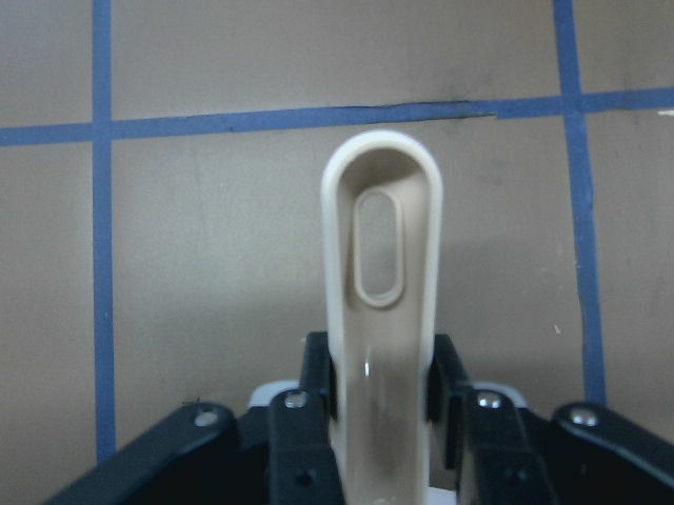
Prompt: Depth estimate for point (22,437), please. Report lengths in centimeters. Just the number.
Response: 24.5

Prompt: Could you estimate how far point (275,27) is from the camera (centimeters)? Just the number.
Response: 25.8

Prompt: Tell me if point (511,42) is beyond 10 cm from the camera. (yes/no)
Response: Yes

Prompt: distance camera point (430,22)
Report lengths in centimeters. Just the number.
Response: 25.1

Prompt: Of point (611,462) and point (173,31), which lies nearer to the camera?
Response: point (611,462)

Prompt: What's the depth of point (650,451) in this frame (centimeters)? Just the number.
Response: 9.3

